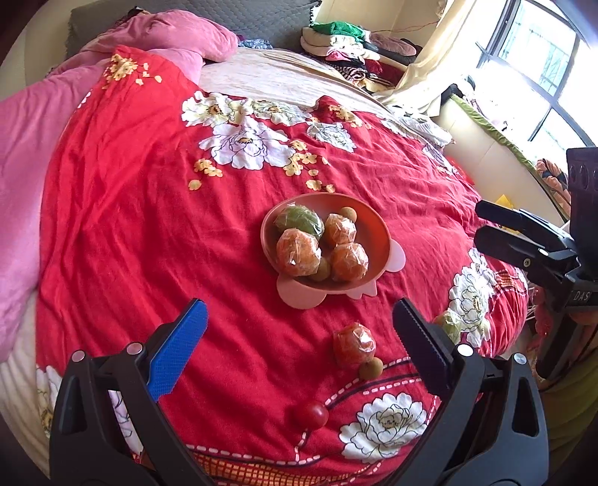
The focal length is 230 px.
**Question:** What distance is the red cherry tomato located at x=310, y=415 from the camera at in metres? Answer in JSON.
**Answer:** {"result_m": 0.146}

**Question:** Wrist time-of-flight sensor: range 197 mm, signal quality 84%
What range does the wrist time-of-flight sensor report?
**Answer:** 197 mm

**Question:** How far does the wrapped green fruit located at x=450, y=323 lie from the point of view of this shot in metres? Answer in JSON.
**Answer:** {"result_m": 0.213}

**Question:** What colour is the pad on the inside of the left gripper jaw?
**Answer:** Blue

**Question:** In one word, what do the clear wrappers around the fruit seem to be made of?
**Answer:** Plastic

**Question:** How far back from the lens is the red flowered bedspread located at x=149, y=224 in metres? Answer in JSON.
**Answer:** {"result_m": 0.213}

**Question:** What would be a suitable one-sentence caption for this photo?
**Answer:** A robot gripper reaches over a bed where a dish of wrapped fruit sits on a floral cover.

